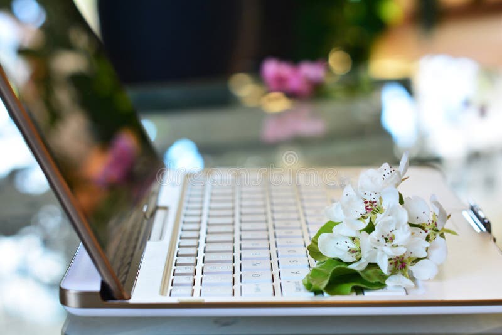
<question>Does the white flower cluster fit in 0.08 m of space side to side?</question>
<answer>yes</answer>
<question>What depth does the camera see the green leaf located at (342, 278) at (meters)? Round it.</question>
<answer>Roughly 0.37 m.</answer>
